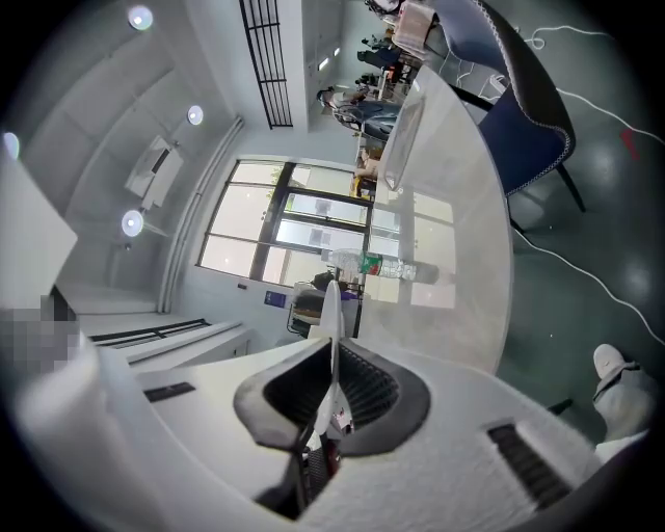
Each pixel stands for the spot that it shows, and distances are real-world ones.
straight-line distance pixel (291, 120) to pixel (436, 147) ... 5834 mm
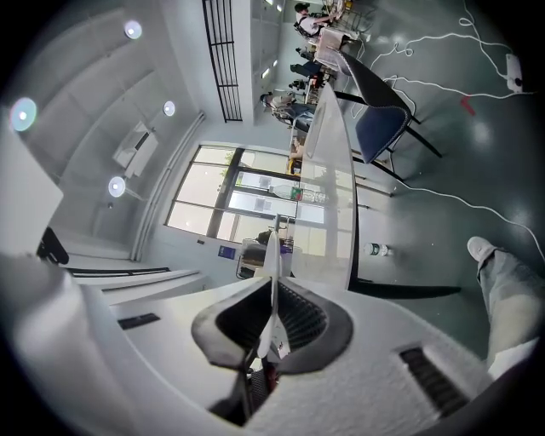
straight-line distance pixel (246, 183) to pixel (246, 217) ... 1295 mm
